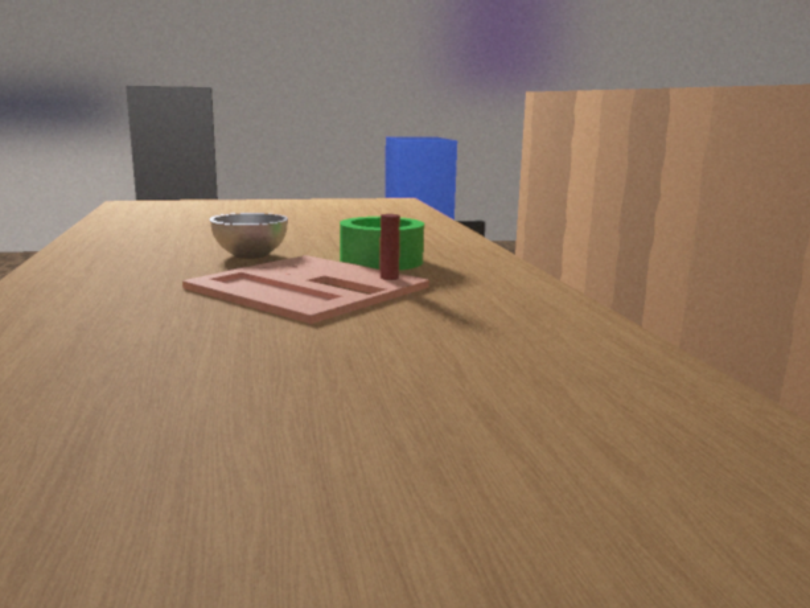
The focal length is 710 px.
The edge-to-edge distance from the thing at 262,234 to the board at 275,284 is 3.5 cm.
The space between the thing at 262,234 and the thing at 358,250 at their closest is 6.8 cm.
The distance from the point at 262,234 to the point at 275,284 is 12.5 cm.
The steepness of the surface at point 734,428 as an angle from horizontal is 0 degrees.
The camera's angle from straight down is 74 degrees.
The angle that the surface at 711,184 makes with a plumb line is 0 degrees.
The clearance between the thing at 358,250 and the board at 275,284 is 1.2 cm.
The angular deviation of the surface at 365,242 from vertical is 0 degrees.
